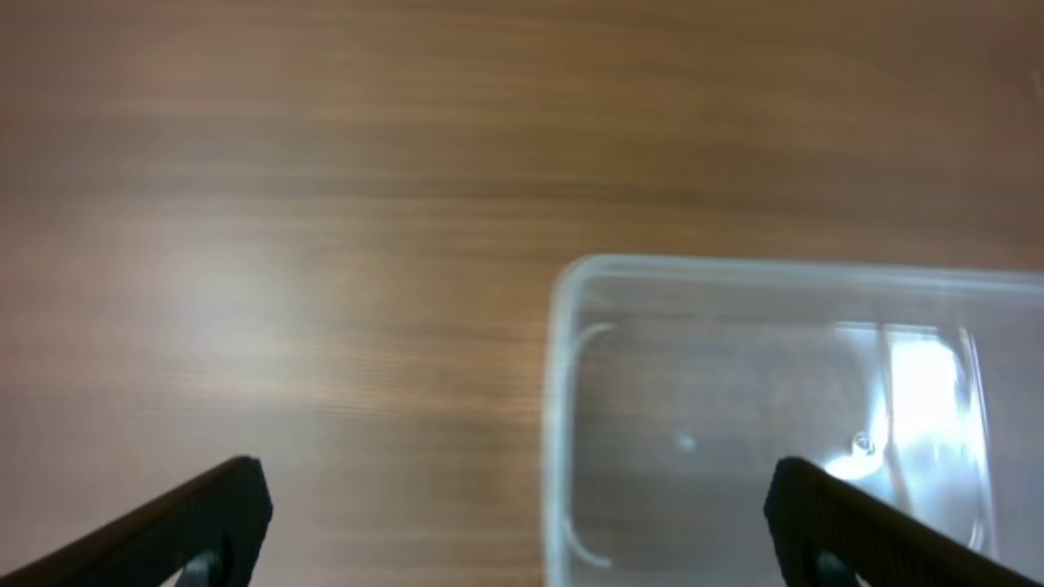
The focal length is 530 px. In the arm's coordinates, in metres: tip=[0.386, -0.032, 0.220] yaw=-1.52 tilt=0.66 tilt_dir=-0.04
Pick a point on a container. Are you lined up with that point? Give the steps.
Container: pixel (734, 364)
Going straight down, the gripper lands at: (493, 426)
Error right in the picture ≈ 0.155 m
Error up in the picture ≈ 0.040 m
Picture right, in the arm's axes = (cos(yaw), sin(yaw)) = (cos(-1.52), sin(-1.52)) = (0.051, -0.999)
Picture up, in the arm's axes = (-sin(yaw), cos(yaw)) = (0.999, 0.051)
Move = error right × picture right + error up × picture up = 0.155 × (0.051, -0.999) + 0.040 × (0.999, 0.051) = (0.048, -0.153) m
Goal = tip + move = (0.386, -0.032) + (0.048, -0.153) = (0.434, -0.185) m
Distance to move = √(0.048² + (-0.153)²) = 0.160 m
Lined up (within 0.02 m)? 0.160 ≥ 0.02, so no
